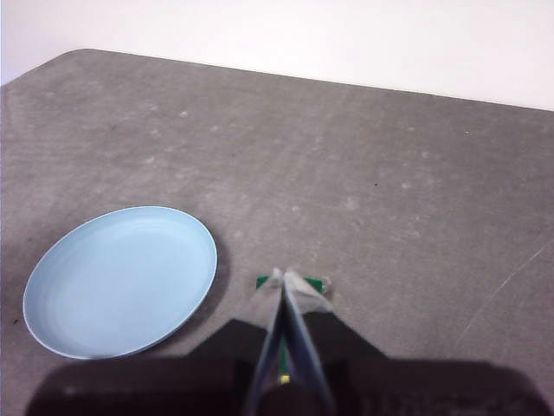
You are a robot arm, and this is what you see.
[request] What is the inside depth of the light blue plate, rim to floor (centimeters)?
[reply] 1.8 centimetres
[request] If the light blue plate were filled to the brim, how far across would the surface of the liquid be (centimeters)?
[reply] 19.4 centimetres
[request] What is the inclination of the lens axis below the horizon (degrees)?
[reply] 43°
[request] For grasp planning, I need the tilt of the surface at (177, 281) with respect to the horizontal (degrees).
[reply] 2°
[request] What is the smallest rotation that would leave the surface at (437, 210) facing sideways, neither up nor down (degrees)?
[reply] 90°
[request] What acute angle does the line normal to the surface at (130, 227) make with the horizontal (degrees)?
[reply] 68°
